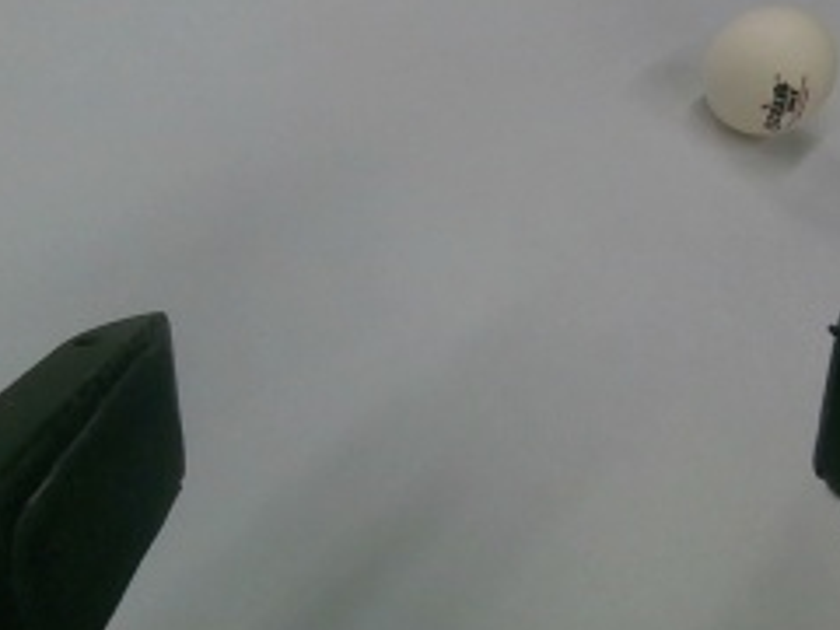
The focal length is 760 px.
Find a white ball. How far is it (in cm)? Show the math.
Pixel: (771, 54)
Edge pixels: (770, 8), (770, 134)
Apparent size = 134 - 8 = 126 px
Actual size ~ 3.8 cm
Distance from the camera = focal length * actual size / apparent size = 760 * 3.8 / 126 = 22.9 cm
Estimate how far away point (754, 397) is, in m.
0.194
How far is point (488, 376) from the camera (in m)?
0.189
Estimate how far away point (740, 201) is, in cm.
23.6
